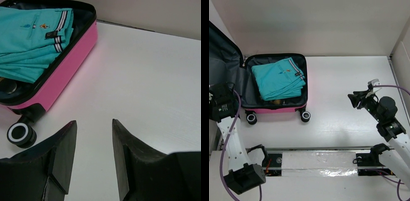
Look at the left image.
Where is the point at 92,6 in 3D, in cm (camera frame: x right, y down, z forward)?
(-2.4, -29.4, 51.8)

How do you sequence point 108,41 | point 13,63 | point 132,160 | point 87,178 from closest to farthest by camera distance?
1. point 132,160
2. point 87,178
3. point 13,63
4. point 108,41

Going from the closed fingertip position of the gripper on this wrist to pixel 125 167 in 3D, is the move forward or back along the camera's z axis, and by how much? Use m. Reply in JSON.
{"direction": "back", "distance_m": 0.077}

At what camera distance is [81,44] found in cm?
47.5

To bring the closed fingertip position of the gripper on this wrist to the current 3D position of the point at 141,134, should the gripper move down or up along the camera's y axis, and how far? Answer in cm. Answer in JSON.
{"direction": "down", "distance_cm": 5.9}

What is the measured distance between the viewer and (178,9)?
51.2 cm

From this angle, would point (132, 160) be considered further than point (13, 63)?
No

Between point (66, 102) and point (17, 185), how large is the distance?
42.1 cm

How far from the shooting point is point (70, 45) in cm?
43.2

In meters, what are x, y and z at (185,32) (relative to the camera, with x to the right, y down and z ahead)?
(0.287, -0.227, 0.552)

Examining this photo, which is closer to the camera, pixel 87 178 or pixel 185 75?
pixel 87 178

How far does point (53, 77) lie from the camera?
16.04 inches

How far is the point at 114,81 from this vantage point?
0.48 m

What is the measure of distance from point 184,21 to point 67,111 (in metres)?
0.46

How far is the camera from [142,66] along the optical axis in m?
0.50

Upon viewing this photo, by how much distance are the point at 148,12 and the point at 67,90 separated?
0.38m

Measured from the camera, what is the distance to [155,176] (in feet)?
0.14

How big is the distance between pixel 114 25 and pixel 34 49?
34.9 cm

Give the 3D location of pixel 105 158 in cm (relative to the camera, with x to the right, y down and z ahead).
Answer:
(1.1, 12.7, 36.5)

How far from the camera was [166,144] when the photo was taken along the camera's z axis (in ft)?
1.19

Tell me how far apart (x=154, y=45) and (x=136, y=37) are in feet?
0.25

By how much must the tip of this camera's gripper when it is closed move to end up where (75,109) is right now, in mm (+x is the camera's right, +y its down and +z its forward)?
(-62, 4, 300)

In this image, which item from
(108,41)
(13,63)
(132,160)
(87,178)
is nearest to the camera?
(132,160)

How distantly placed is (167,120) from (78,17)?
1.398 ft

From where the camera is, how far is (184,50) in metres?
0.51

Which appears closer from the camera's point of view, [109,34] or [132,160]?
[132,160]

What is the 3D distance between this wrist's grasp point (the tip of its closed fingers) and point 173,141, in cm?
28.0
